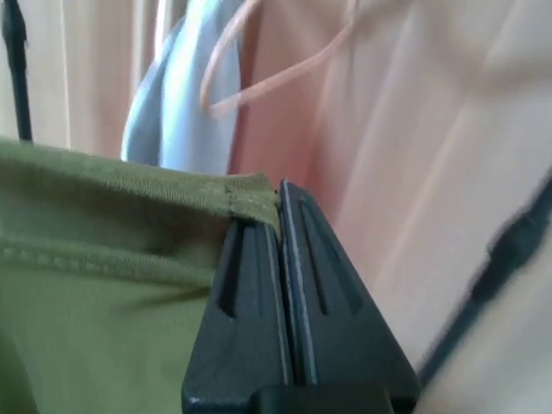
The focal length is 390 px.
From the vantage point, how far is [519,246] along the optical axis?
0.350 meters

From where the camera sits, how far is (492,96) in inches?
19.74

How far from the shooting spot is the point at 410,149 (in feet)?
1.881

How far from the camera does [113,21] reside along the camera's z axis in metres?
0.584

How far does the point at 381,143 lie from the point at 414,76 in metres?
0.100

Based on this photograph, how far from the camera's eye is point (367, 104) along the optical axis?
0.567m

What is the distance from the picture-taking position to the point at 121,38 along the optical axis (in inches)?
23.46

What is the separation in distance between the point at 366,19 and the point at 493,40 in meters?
0.151

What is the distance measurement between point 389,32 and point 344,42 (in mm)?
58

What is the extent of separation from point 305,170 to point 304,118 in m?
0.092

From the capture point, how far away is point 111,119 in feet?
2.199

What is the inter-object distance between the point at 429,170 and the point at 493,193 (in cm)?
8.8

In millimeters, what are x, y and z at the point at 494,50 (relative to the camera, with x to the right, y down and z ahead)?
(254, -183, 477)

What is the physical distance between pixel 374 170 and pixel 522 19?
24.9cm

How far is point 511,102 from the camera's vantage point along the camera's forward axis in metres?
0.498

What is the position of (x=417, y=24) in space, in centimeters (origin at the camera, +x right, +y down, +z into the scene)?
(17.3, -22.5, 49.9)

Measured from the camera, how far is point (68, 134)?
2.267ft

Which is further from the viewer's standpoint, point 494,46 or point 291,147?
point 291,147

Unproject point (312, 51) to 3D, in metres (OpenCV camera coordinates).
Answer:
(0.051, -0.217, 0.556)
